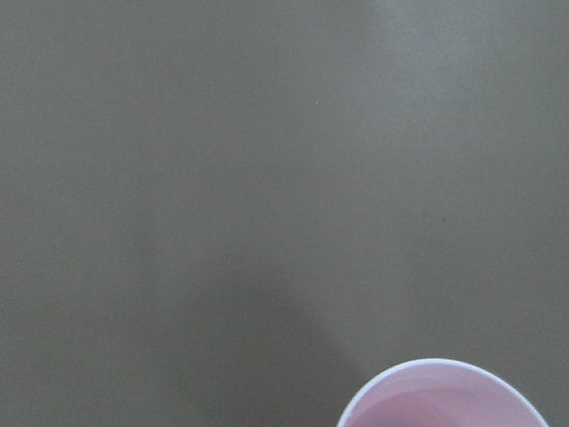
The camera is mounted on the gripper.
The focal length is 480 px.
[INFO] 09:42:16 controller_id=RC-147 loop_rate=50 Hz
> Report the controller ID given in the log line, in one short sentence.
The controller ID is RC-147.
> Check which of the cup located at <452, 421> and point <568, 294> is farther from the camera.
Point <568, 294>.
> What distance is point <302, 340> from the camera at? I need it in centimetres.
24.7 centimeters.
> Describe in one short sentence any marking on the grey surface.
The grey surface is mostly plain, with a tiny dark speck on it.
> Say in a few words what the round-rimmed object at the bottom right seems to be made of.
Smooth plastic, by the look of it
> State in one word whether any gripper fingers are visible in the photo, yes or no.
No
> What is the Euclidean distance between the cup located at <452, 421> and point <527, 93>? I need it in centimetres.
21.2 centimeters.
